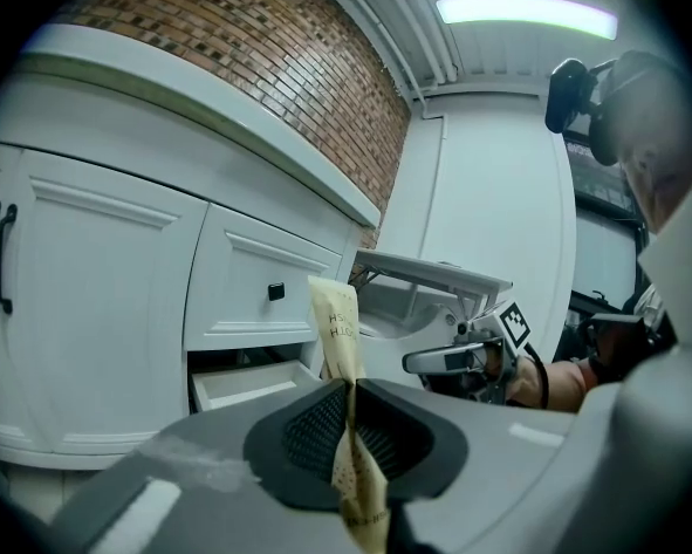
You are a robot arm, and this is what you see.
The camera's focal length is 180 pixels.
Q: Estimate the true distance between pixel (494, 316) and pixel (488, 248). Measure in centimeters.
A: 106.2 cm
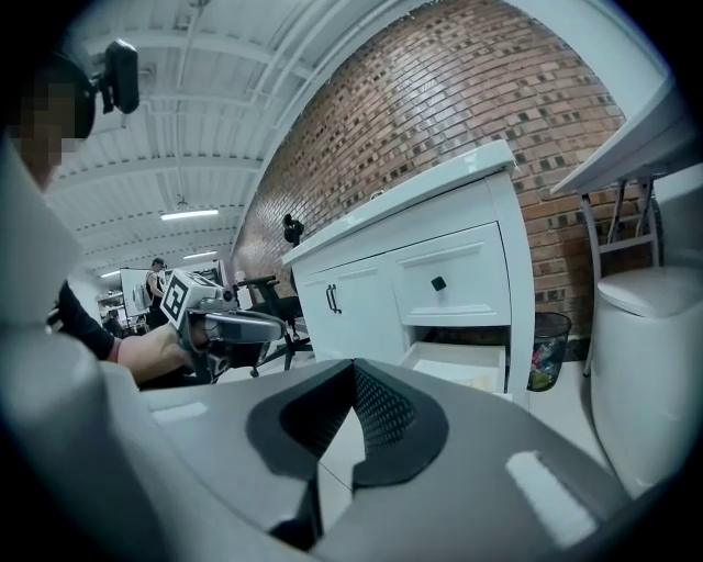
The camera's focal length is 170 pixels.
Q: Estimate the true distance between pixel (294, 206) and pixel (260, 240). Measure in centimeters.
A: 144.2 cm
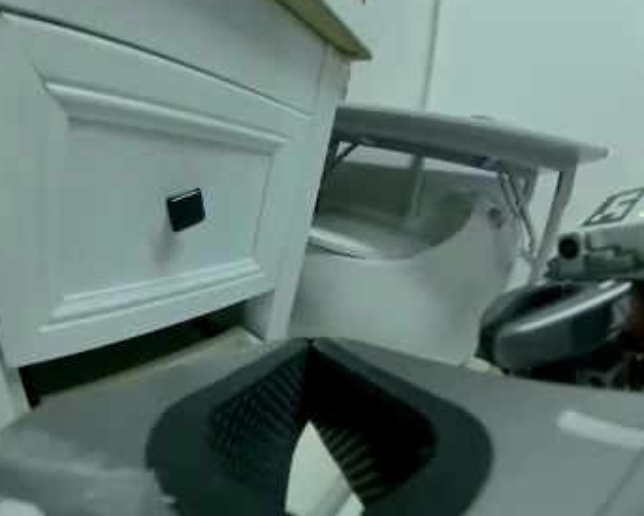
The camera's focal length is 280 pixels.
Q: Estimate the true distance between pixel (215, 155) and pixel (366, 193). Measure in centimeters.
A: 97.7 cm
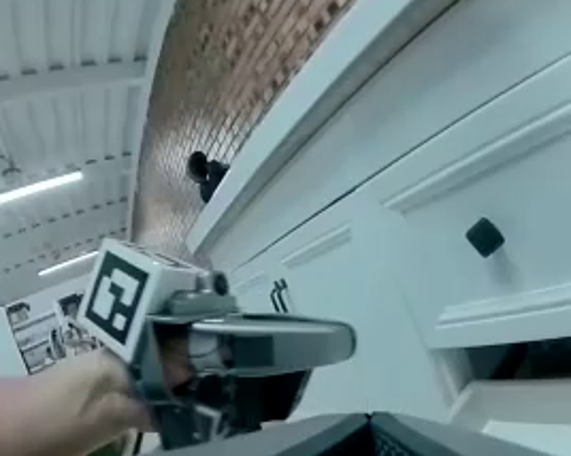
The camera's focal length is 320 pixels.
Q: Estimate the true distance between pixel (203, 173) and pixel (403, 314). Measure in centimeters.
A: 106.5 cm
